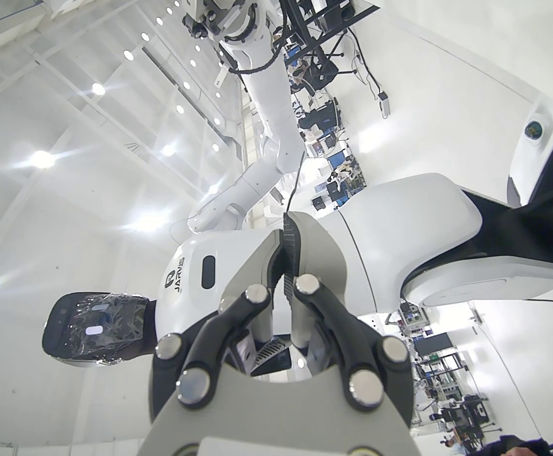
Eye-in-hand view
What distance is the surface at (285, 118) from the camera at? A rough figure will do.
Around 52 cm.
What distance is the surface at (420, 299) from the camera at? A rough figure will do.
Around 39 cm.
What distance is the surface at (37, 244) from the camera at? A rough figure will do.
Around 263 cm.
